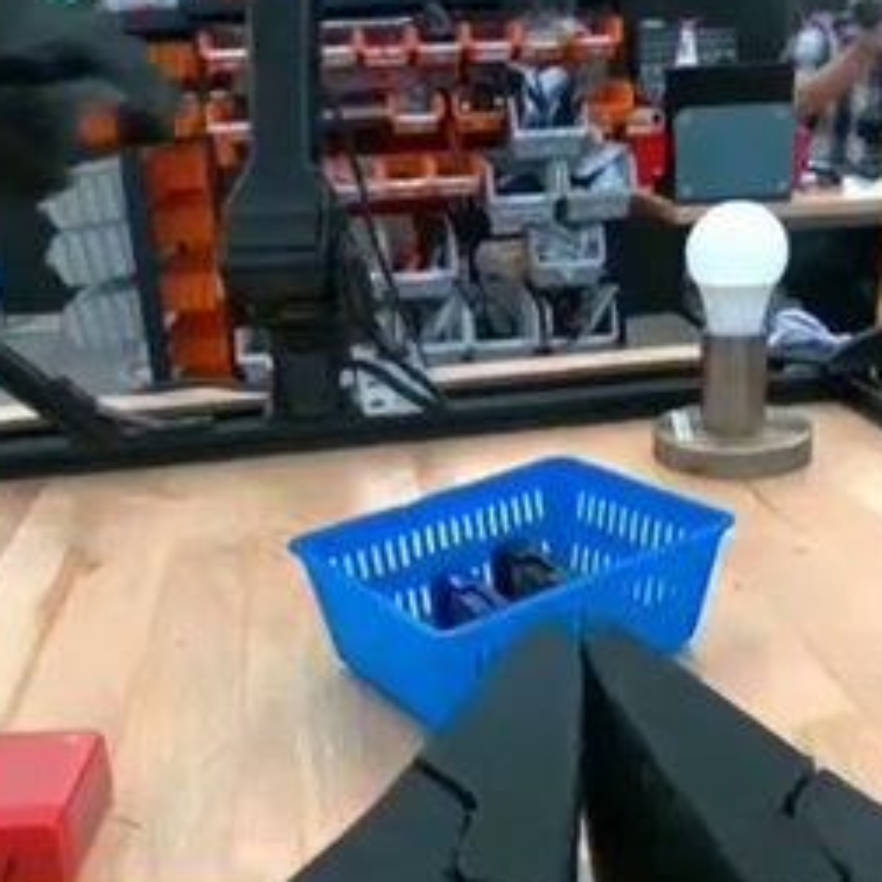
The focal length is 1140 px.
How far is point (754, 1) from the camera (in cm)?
373.1
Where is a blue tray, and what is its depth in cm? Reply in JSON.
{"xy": [390, 645], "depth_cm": 42.6}
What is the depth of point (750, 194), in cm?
218.1
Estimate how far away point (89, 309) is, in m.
2.69
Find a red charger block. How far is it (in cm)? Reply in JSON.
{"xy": [15, 817], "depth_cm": 34.7}
